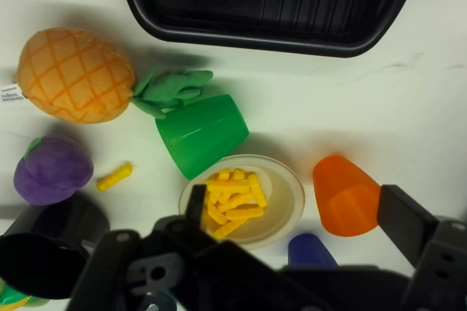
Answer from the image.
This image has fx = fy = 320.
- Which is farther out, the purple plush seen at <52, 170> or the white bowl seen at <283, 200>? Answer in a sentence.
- Comparing the purple plush seen at <52, 170> with the white bowl seen at <283, 200>, the object at greater depth is the white bowl.
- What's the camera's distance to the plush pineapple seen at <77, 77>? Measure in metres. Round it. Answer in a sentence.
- Along the camera's viewing axis, the plush pineapple seen at <77, 77> is 0.26 metres out.
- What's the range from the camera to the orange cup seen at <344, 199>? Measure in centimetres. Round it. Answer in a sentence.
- The orange cup seen at <344, 199> sits 37 centimetres from the camera.
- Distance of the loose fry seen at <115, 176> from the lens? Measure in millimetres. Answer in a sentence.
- The range from the camera to the loose fry seen at <115, 176> is 393 millimetres.
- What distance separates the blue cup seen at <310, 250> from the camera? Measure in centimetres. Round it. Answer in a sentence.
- Looking through the camera, the blue cup seen at <310, 250> is about 44 centimetres away.
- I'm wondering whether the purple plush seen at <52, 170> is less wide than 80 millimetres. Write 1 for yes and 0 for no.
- 1
